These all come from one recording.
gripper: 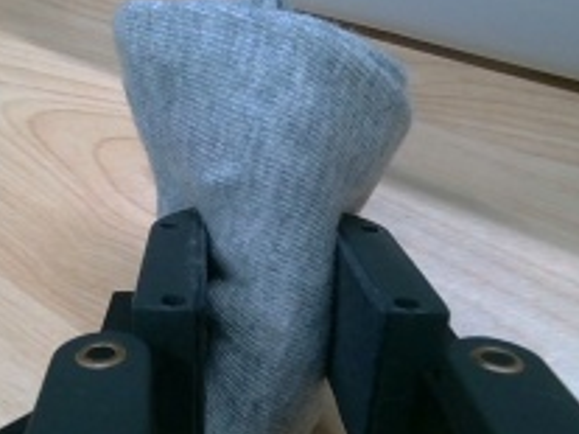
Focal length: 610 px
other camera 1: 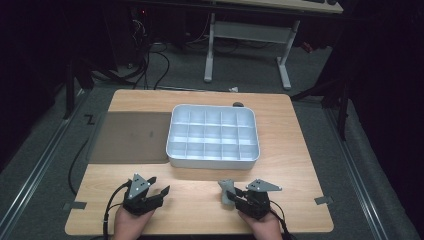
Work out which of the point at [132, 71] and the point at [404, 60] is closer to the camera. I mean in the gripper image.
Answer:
the point at [132, 71]
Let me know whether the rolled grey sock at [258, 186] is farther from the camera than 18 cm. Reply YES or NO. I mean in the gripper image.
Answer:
NO
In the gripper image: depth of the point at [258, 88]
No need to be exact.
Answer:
about 8 cm
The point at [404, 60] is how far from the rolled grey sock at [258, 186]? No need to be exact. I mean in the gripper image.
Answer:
about 10 cm
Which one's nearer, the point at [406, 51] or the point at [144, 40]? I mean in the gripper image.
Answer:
the point at [144, 40]
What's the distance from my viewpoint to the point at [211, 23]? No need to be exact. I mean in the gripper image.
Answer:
about 9 cm
